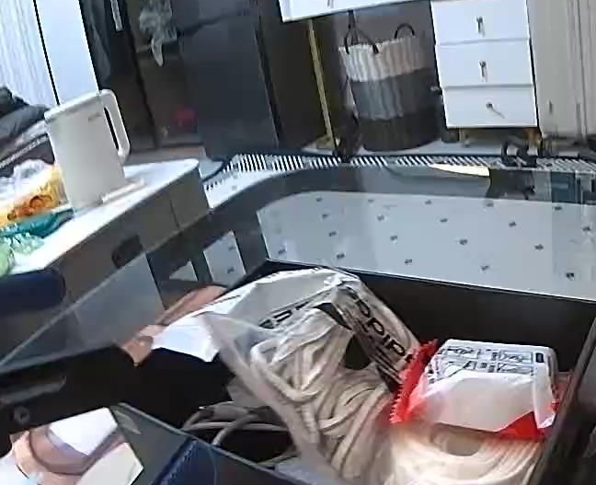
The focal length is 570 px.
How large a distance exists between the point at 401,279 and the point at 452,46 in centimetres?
212.7

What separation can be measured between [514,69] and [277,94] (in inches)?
46.33

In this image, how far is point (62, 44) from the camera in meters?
3.587

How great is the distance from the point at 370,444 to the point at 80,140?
4.208ft

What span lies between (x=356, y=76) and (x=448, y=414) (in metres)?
2.429

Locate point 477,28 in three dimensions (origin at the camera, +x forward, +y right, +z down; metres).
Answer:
(2.054, 0.669, -0.863)

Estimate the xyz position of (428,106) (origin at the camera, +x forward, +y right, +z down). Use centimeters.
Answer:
(248.3, 57.1, -62.5)

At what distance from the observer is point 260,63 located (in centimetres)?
267.0

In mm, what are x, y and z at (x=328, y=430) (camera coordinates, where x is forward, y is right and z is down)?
(188, 9, 64)

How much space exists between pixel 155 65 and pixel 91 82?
25.45 inches

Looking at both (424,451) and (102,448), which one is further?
(102,448)

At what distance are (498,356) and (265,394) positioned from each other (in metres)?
0.096

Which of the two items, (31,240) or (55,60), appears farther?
(55,60)

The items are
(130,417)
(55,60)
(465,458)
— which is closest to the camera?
(465,458)

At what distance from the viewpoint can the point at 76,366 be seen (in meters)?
0.154

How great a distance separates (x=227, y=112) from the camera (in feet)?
9.765

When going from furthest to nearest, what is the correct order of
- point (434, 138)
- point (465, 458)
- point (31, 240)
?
point (434, 138), point (31, 240), point (465, 458)

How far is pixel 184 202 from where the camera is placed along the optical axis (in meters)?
1.381

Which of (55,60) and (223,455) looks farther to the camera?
(55,60)

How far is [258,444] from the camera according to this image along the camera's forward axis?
0.827 ft

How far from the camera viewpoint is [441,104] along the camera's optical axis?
248.4 centimetres

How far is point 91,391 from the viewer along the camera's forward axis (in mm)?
158

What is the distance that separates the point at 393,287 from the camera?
0.287 m
